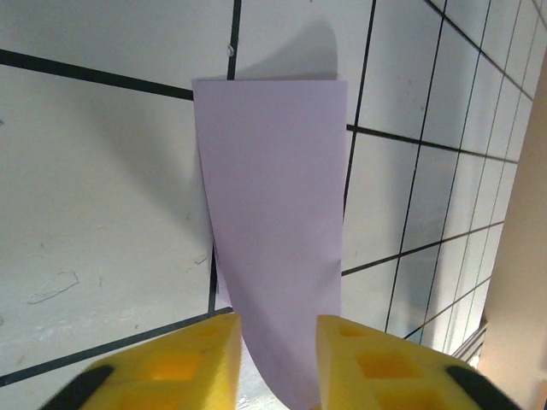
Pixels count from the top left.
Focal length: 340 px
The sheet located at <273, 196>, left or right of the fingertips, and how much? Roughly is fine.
Roughly 1 mm left for the sheet located at <273, 196>.
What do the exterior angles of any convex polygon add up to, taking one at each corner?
They always add up to 360 degrees.
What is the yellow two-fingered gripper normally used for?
It is normally used for grasping and holding objects so they can be picked up and moved.
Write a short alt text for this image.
A yellow gripper reaches toward a pale purple, paper-like piece against white tiles with dark lines between them.
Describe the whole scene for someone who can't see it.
The view looks past two yellow gripper fingers at a smooth, light purple piece that seems to be paper or something similar. Behind it is a white tiled surface crossed by dark lines, with some scuffs and soft shadows. A plain tan area runs along the right side.
